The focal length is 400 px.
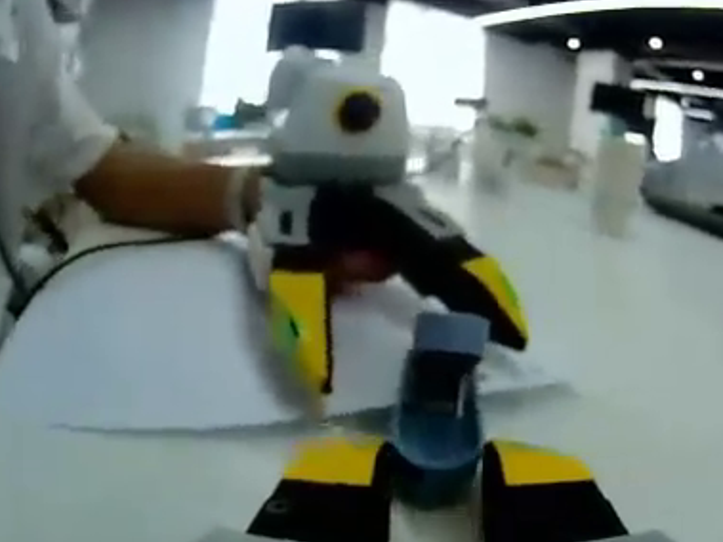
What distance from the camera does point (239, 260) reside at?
1.026ft

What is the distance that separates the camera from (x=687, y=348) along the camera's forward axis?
0.190m

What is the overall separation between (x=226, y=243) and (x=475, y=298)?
0.250 metres

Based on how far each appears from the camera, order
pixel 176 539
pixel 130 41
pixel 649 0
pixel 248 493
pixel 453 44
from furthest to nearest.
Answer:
pixel 453 44 → pixel 130 41 → pixel 649 0 → pixel 248 493 → pixel 176 539

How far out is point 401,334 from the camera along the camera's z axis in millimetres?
215

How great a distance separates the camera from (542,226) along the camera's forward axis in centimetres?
47.3

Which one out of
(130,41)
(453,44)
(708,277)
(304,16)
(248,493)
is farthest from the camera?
(453,44)

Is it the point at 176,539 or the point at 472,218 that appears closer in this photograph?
the point at 176,539

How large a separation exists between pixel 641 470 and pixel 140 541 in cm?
17.4

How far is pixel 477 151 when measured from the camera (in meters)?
0.663

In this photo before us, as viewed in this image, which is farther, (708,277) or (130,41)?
(130,41)

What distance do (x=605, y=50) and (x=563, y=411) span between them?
676.7cm

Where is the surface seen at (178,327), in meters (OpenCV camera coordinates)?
(-0.104, 0.031, 0.211)

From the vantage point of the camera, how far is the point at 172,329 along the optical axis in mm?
208

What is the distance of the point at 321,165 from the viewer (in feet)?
0.707

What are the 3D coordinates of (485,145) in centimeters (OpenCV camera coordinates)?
(21.0, -21.7, 65.5)

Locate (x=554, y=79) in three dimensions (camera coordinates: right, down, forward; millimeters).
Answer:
(2924, -3039, 5337)

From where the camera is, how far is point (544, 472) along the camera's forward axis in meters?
0.082

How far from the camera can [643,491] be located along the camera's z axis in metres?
0.102

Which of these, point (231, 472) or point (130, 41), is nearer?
point (231, 472)

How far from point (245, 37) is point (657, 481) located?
5.007m

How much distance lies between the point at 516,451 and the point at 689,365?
0.552 ft

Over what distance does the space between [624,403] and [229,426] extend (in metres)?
0.171
